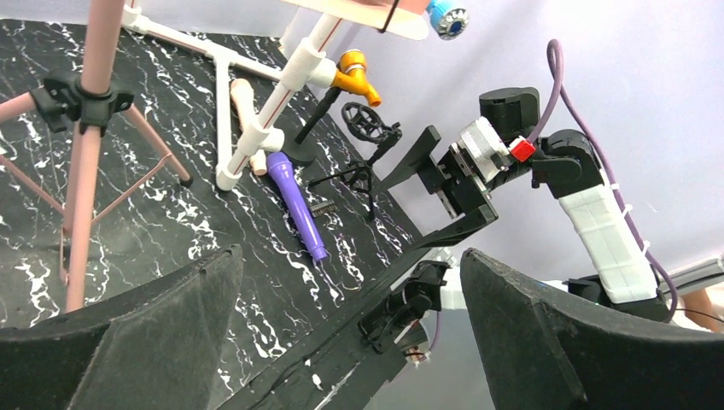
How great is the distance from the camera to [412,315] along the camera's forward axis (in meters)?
0.68

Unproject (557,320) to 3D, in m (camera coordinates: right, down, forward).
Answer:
(0.044, 0.024, 0.079)

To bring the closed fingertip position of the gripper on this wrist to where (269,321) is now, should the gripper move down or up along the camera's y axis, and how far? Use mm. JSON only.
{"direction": "down", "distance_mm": 161}

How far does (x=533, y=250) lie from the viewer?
0.81 m

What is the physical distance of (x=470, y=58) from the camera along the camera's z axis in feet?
2.53

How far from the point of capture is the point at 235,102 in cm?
78.0

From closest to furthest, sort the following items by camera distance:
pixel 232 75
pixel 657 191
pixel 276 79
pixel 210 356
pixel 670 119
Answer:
pixel 210 356
pixel 670 119
pixel 657 191
pixel 232 75
pixel 276 79

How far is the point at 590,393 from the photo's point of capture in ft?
0.22

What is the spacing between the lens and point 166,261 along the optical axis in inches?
21.19

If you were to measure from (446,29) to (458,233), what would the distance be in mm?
236

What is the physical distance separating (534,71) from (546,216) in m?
0.30

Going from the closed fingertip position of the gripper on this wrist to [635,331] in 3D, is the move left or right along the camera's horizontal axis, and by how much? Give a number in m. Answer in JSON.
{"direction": "right", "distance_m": 0.052}

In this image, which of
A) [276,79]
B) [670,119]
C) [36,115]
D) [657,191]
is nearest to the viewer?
[36,115]

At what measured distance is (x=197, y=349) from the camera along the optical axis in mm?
108

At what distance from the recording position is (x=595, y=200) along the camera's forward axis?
0.45 m

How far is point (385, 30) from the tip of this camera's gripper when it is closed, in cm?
18.2

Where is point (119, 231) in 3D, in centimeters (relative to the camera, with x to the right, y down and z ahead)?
(-33.7, 3.3, 52.2)

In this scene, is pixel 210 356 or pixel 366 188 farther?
pixel 366 188

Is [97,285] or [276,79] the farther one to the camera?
[276,79]

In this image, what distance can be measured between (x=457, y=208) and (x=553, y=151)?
0.443ft

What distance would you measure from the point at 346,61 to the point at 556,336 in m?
0.53

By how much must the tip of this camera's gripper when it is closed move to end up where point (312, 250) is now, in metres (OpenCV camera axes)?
(-0.078, 0.060, 0.537)

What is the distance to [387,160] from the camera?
3.185 feet

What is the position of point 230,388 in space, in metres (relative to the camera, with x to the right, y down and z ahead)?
(-0.170, 0.244, 0.498)

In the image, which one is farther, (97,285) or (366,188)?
(366,188)

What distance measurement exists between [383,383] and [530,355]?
0.61 metres

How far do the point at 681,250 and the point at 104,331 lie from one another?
2.855ft
